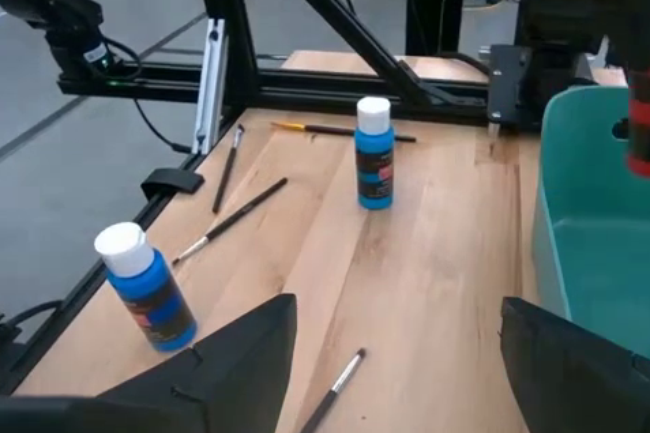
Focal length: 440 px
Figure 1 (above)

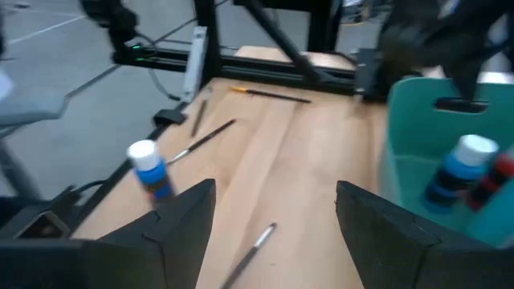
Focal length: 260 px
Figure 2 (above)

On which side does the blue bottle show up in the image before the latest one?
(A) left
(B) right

A

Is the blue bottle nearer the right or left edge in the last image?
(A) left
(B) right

B

